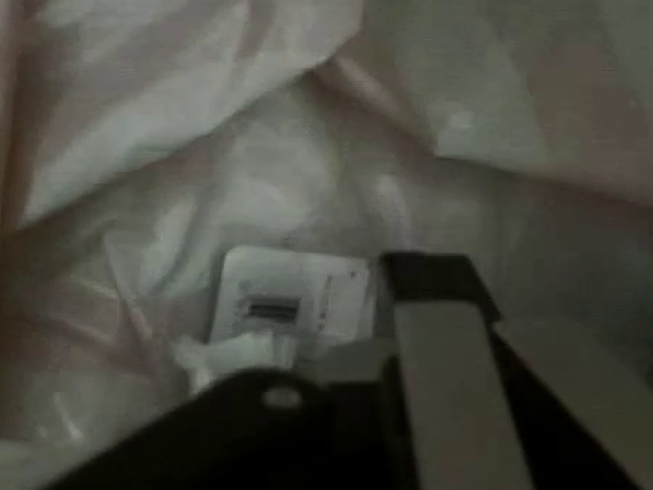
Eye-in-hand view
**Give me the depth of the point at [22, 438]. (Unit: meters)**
about 0.205 meters

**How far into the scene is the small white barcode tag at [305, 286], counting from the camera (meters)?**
about 0.211 meters

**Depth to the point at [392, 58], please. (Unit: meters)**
about 0.200 meters

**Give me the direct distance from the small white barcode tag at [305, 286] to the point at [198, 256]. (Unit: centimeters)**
about 2.2 centimeters

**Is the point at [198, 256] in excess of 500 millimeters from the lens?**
no

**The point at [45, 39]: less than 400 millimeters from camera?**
yes

